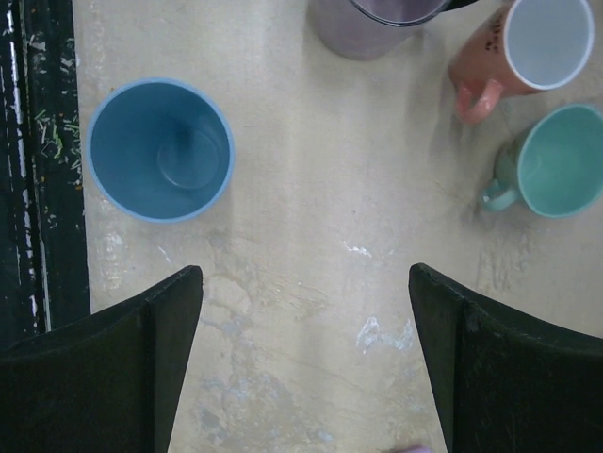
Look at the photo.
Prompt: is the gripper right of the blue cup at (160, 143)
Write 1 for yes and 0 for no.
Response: 1

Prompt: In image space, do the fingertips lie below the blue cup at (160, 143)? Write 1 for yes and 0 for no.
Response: 1

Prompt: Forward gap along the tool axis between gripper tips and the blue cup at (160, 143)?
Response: 158 mm

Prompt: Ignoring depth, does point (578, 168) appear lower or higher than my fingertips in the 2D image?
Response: higher

